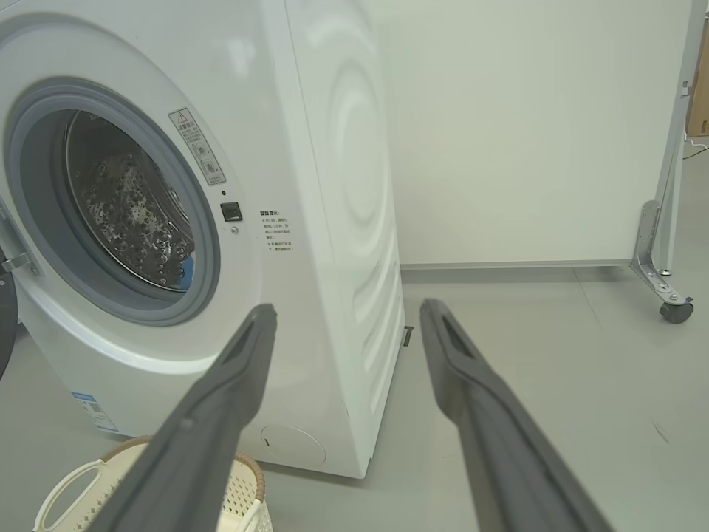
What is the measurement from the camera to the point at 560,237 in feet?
3.203

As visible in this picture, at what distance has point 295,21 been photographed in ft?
1.126

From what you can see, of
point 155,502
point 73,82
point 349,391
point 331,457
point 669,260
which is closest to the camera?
point 155,502

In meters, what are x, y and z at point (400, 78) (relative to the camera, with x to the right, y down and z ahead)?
(0.113, -0.452, 0.875)

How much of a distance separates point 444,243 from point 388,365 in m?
0.442

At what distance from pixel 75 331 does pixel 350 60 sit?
60.5 centimetres

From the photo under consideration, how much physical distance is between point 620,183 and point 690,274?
14.18 inches

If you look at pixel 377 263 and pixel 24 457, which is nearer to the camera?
pixel 377 263

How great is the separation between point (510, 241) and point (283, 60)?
847 mm

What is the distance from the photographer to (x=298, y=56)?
1.152 ft

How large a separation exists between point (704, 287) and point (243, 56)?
1.196 metres

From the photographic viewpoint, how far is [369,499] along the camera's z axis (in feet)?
1.873

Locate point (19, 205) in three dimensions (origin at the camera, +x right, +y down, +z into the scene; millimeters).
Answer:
(-479, -86, 502)

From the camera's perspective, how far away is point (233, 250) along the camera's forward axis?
17.39 inches

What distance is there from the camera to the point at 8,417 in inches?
33.80

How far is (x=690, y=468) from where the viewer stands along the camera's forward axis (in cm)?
53.7

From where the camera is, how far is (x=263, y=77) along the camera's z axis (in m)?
0.321

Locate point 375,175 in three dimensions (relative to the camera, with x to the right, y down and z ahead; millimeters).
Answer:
(36, -151, 610)

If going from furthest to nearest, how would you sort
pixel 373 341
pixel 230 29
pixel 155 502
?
pixel 373 341, pixel 230 29, pixel 155 502

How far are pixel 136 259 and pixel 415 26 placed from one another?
2.521 feet

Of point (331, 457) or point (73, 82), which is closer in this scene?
point (73, 82)

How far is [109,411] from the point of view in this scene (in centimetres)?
68.5

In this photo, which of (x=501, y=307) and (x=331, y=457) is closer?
(x=331, y=457)
